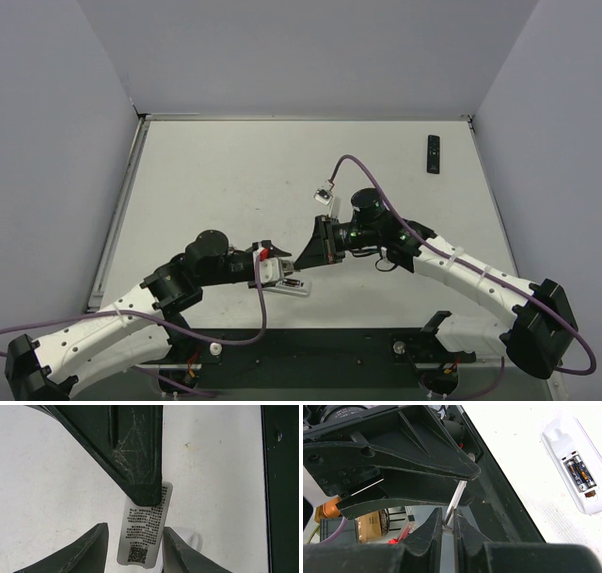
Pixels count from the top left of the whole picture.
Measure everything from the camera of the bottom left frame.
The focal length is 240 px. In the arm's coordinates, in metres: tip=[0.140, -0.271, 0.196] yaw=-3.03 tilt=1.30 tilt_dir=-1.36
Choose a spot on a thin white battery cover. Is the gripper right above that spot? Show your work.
Thin white battery cover: pixel (143, 528)
Spot straight below the gripper: (133, 531)
Error right in the image ≈ 0.010 m
Error up in the image ≈ -0.002 m
Image right, in the arm's axes = (cos(yaw), sin(yaw)) = (cos(-3.03), sin(-3.03)) = (-0.994, -0.111)
Image up, in the arm's axes = (-sin(yaw), cos(yaw)) = (0.111, -0.994)
Move = error right × image right + error up × image up = 0.010 × (-0.994, -0.111) + (-0.002) × (0.111, -0.994) = (-0.010, 0.001) m
New position = tip + move = (0.140, -0.271) + (-0.010, 0.001) = (0.130, -0.270) m
Length of the move = √((-0.010)² + 0.001²) = 0.010 m
Lined up (within 0.02 m)? 0.010 < 0.02, so yes
